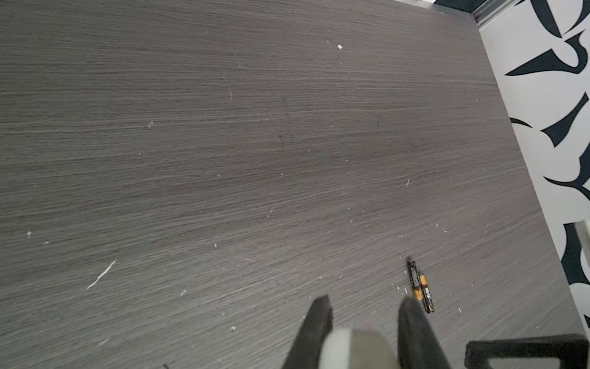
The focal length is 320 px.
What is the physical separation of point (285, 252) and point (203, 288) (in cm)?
8.0

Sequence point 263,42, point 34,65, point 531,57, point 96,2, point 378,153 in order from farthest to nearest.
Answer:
point 531,57 > point 378,153 > point 263,42 > point 96,2 > point 34,65

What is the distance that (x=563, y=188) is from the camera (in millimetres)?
567

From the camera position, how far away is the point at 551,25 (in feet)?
1.73

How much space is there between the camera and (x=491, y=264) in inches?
18.48

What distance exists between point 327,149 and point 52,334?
276 millimetres

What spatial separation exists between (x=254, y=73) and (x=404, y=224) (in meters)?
0.27

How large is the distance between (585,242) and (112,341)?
1.107ft

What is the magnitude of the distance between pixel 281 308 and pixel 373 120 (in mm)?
252

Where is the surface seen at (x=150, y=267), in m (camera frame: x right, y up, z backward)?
(-0.117, -0.063, -0.317)

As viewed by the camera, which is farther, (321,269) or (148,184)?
(321,269)

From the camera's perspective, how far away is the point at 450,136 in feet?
1.64

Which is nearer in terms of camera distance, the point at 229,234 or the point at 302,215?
the point at 229,234

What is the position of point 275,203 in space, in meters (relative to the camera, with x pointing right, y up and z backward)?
(-0.017, -0.017, -0.366)

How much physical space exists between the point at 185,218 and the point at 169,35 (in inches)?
7.21

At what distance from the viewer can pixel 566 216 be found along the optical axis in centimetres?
57.1

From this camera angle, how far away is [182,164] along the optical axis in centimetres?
34.1

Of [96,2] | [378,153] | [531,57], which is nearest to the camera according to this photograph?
[96,2]

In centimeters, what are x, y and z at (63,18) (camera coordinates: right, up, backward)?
(-21.0, 14.6, -33.1)

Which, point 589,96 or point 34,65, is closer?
point 34,65

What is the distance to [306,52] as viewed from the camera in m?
0.42

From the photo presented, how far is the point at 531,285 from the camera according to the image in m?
0.49

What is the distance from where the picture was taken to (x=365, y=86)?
1.477 feet
